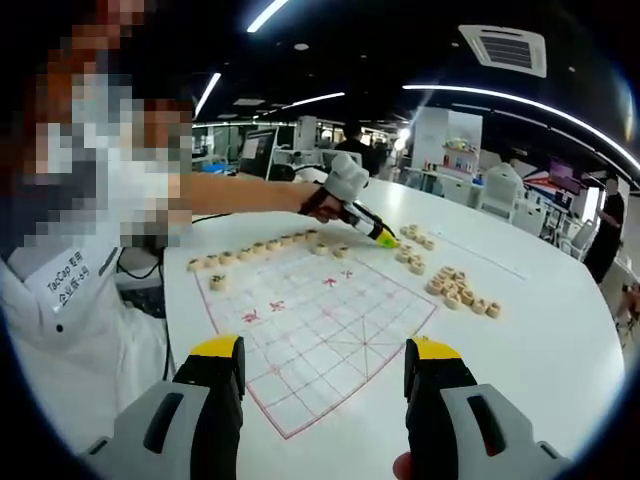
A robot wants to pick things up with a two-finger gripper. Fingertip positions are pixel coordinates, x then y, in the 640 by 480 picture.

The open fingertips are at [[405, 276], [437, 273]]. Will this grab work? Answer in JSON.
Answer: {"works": false, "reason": "slips"}

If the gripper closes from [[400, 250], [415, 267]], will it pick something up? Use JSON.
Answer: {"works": false, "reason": "too_narrow"}

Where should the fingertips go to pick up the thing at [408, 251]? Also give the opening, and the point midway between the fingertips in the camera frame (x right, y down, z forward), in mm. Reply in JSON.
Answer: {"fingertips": [[393, 253], [430, 270]], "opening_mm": 80, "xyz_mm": [158, 38, 362]}

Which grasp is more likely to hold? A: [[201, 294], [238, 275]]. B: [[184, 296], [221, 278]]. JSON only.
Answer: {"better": "A", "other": "slips"}

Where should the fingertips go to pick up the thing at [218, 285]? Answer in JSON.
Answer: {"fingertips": [[204, 288], [234, 281]]}

